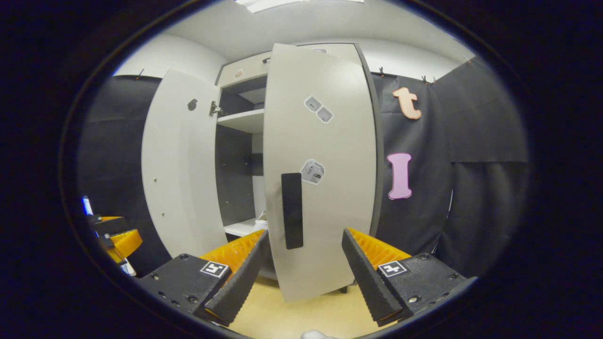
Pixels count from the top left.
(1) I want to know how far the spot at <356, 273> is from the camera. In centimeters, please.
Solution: approximately 8.9 centimeters
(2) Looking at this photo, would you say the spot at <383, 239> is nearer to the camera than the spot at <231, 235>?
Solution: no
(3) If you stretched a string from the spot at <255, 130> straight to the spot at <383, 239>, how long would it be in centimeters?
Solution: approximately 108.3 centimeters
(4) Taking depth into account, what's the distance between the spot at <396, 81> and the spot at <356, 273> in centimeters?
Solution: approximately 123.8 centimeters
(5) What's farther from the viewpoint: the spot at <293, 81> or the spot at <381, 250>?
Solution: the spot at <293, 81>
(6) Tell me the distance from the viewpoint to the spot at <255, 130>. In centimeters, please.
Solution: approximately 63.6 centimeters
